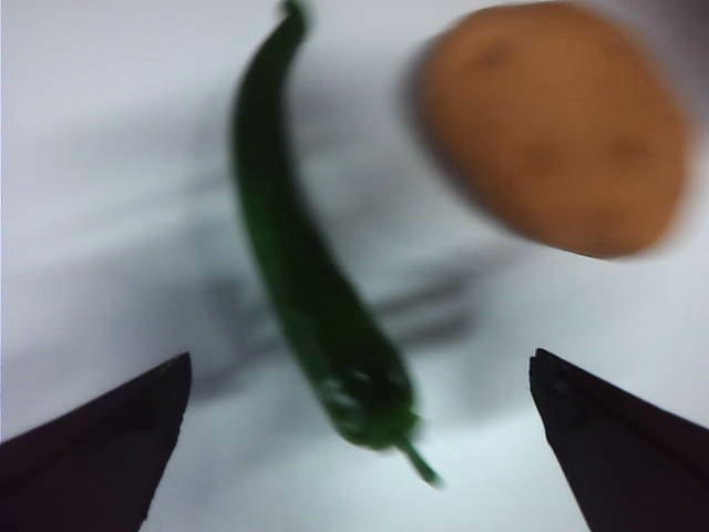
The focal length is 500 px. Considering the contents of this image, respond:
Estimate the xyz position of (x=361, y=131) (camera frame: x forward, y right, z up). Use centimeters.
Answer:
(19.3, 0.0, 5.2)

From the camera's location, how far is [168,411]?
116mm

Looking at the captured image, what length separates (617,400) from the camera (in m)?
0.101

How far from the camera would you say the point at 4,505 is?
7.1 centimetres

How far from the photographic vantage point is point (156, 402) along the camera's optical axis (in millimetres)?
110

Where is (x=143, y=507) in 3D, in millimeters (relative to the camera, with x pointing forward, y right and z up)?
(107, -46, -51)

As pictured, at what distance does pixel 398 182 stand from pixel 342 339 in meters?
0.068

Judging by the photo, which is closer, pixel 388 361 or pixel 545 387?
pixel 545 387

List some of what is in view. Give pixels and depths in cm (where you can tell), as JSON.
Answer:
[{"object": "potato", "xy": [553, 129]}, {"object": "cucumber", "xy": [317, 294], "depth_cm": 16.2}]

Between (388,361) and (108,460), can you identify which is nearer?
(108,460)

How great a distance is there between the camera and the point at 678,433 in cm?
8.8

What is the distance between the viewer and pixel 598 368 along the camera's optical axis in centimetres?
19.1

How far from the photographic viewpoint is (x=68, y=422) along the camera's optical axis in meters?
0.093

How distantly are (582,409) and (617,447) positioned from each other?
1.2 centimetres

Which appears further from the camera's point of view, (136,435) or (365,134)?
(365,134)

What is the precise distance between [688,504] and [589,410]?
0.027 meters

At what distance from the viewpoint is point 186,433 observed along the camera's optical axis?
18.3cm

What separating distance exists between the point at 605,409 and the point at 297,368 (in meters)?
0.112
